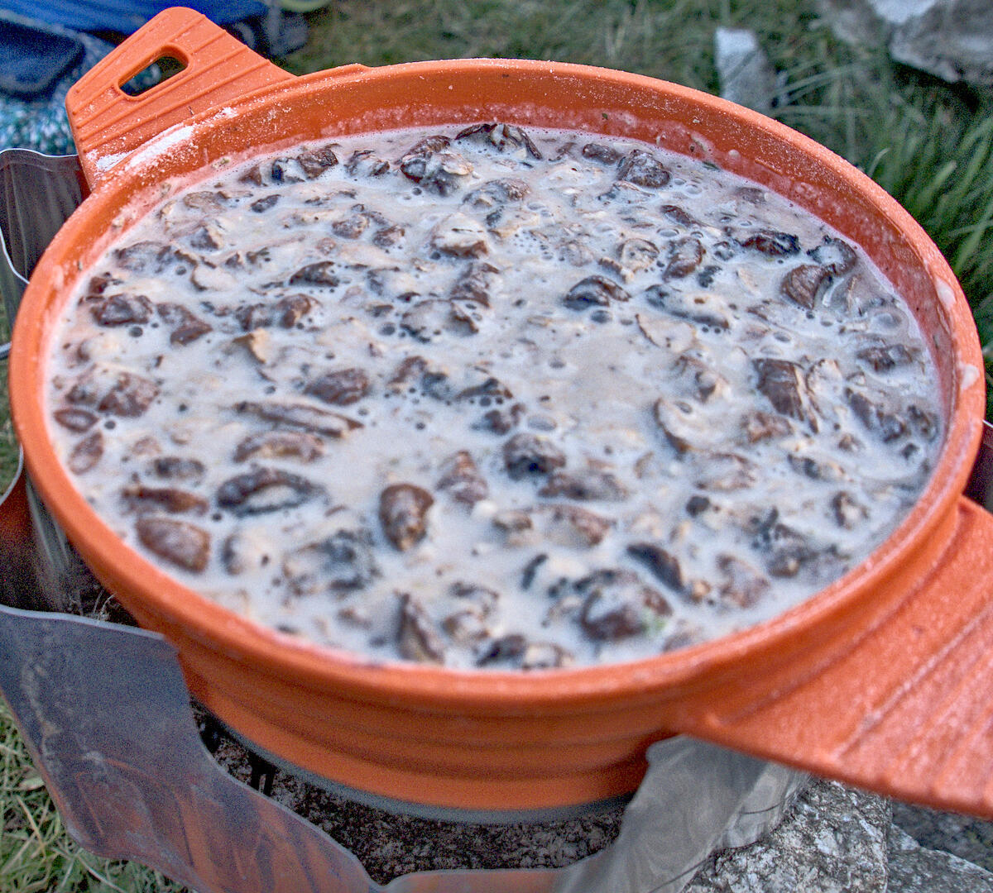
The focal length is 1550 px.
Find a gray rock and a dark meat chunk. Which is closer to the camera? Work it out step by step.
Gray rock: at (744, 69), depth ≈ 66.9 cm
Dark meat chunk: at (299, 417), depth ≈ 32.5 cm
Depths: 32.5 < 66.9
Closer: dark meat chunk
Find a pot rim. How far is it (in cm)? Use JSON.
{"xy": [427, 676], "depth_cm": 27.2}
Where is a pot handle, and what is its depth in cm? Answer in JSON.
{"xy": [170, 96], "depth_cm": 39.7}
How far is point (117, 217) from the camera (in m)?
0.368
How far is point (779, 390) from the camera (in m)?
0.336
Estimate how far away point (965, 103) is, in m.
0.644
